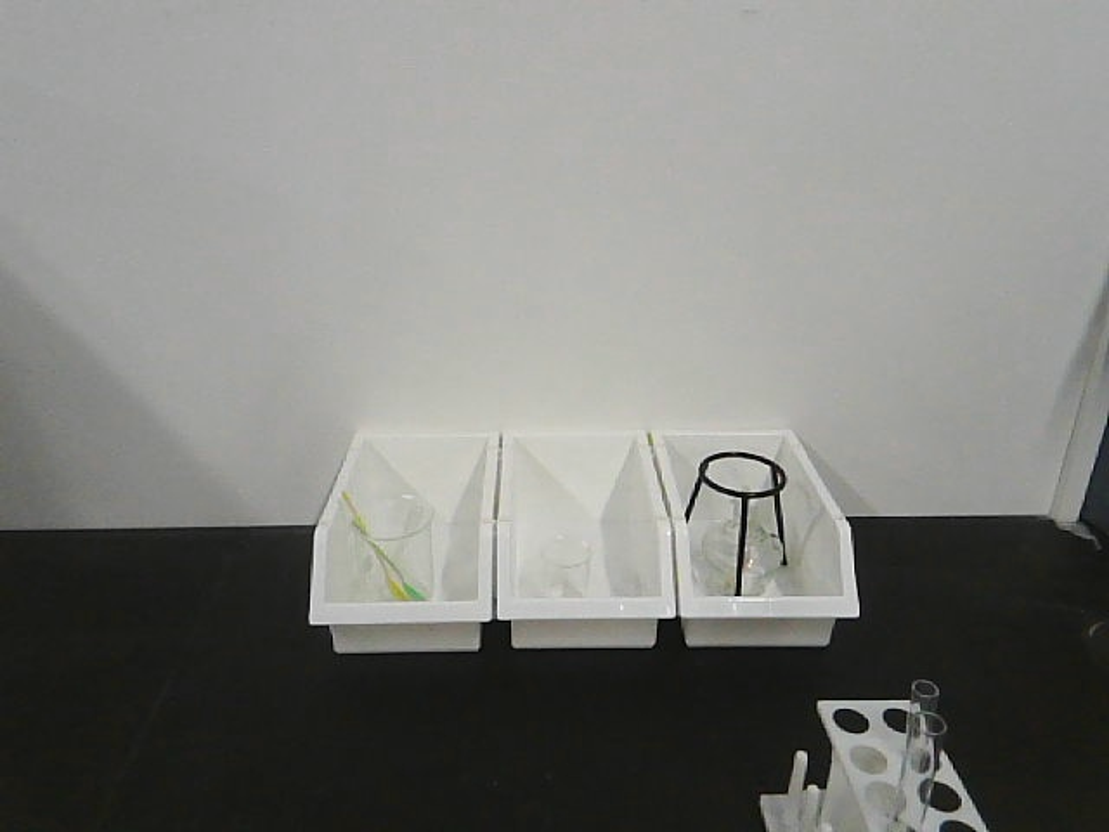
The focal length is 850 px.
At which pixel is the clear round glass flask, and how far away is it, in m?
(761, 550), 0.852 m
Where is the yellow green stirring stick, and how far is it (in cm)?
(401, 590), 83.0 cm
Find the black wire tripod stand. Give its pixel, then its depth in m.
(702, 479), 0.920 m
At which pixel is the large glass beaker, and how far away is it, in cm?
(387, 534), 92.7 cm
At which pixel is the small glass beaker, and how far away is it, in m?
(565, 560), 0.880 m
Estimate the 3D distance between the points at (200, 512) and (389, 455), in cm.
23.1
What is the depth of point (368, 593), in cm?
83.6
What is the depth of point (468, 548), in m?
0.906
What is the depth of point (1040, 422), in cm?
92.3
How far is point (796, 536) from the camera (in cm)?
86.4
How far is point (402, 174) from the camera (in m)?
0.800
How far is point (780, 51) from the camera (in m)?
0.768
